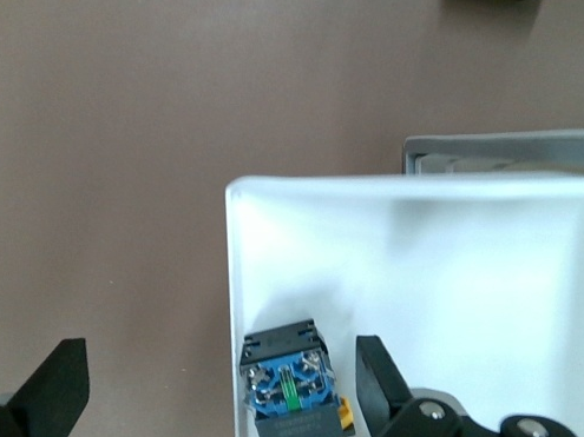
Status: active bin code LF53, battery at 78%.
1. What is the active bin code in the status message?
The active bin code is LF53.
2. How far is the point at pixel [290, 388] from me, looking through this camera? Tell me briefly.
I'd say 17.2 cm.
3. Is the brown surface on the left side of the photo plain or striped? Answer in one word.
Plain
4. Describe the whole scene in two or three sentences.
A white bin sits on a plain brown surface, with part of a grey container visible behind it. Inside the bin, near its left side, is a black and blue component with green and orange-yellow parts. Black gripper fingers reach in from the bottom edge of the photo.
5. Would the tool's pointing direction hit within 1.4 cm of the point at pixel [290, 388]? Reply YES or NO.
NO
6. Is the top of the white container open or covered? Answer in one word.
Open
